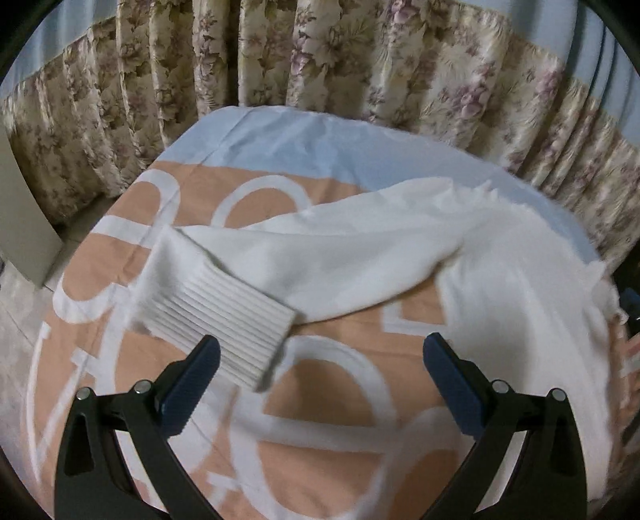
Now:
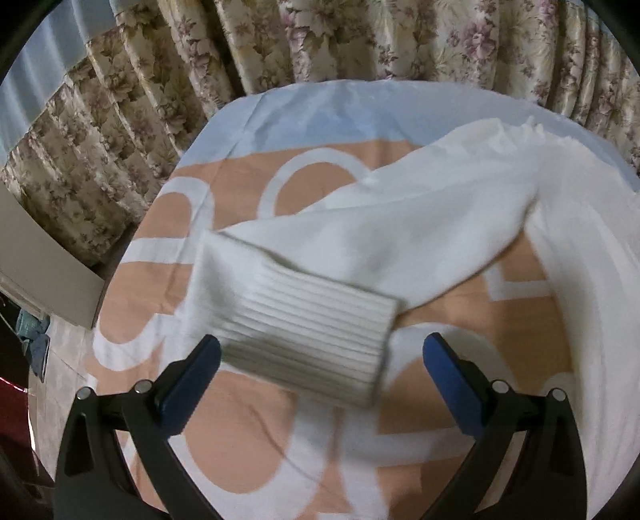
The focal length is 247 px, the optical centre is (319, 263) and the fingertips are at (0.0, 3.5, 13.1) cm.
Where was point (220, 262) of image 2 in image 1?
[172, 253]
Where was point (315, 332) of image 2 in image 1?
[230, 322]
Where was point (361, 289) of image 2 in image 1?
[271, 298]
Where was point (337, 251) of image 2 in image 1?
[261, 265]
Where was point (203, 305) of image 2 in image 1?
[152, 284]
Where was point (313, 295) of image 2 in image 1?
[234, 294]
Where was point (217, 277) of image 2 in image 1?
[167, 265]
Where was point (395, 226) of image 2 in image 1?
[313, 255]
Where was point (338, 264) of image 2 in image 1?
[259, 275]
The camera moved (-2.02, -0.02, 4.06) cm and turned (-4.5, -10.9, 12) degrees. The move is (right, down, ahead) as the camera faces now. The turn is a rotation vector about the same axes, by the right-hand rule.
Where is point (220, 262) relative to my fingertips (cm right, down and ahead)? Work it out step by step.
In image 1: (172, 253)
Lens distortion: too large to triangulate
Depth ≈ 15.7 cm
Right of the camera ≈ -6.7 cm
Down from the camera ≈ 0.0 cm
Offset = (right, down, depth) - fingertips = (-6.7, 0.0, 15.7) - (0.0, 3.5, 13.1) = (-6.7, -3.5, 2.6) cm
Between the fingers? no
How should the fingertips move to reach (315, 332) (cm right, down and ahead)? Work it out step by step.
In image 1: (230, 322)
Lens distortion: too large to triangulate
Depth ≈ 13.1 cm
Right of the camera = (x - centre x) × depth / focal length = (315 - 319) × 13.1 / 247 = -0.2 cm
Down from the camera = (y - centre y) × depth / focal length = (332 - 263) × 13.1 / 247 = 3.7 cm
Offset = (right, down, depth) - fingertips = (-0.2, 3.7, 13.1) - (0.0, 3.5, 13.1) = (-0.2, 0.2, 0.0) cm
Between the fingers? yes
